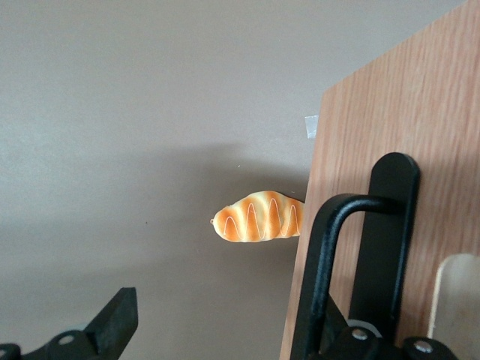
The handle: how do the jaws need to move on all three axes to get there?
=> right by 4.5 cm, up by 2.7 cm, back by 4.0 cm
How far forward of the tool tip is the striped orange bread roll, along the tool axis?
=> 18.7 cm
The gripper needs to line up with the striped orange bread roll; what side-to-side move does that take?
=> right by 2.9 cm
